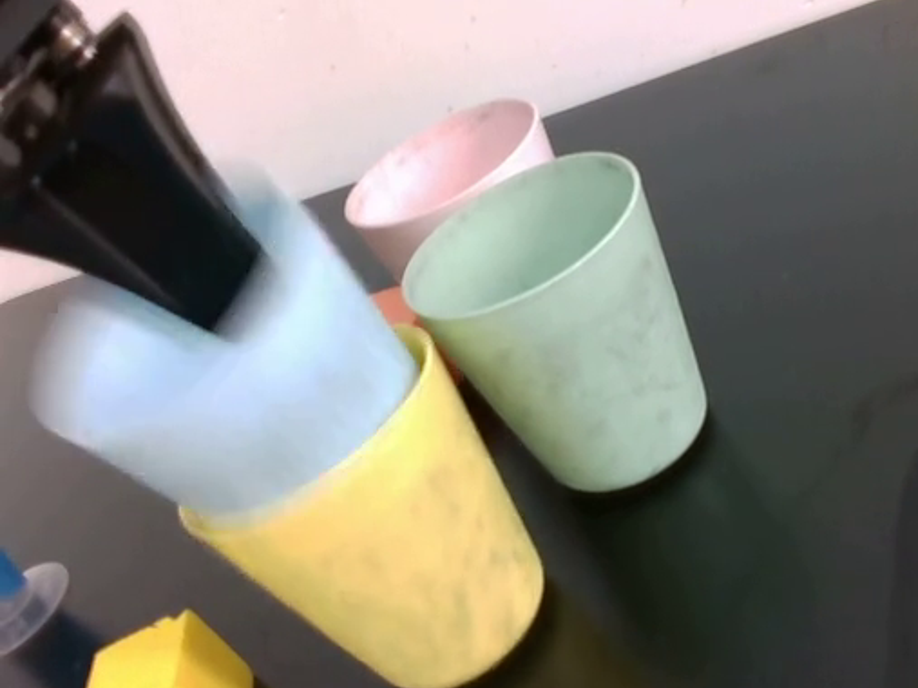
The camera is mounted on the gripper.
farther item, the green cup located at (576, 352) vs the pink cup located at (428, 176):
the pink cup
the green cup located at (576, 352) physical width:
7 centimetres
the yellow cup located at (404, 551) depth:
27 centimetres
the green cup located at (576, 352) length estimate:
11 centimetres
